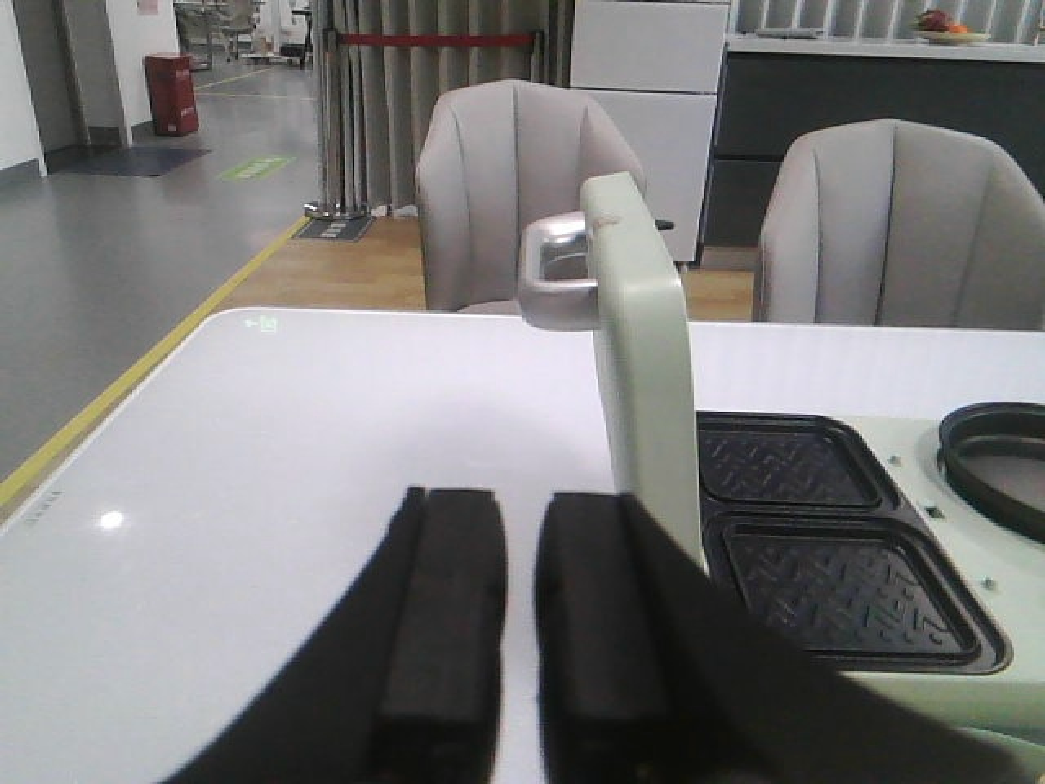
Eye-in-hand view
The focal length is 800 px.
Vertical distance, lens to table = 35 cm.
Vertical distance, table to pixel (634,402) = 20 cm.
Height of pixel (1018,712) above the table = 4 cm.
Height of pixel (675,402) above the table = 20 cm.
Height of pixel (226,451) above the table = 0 cm.
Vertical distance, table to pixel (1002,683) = 6 cm.
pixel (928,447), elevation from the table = 6 cm.
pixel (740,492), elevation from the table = 6 cm.
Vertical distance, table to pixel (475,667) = 29 cm.
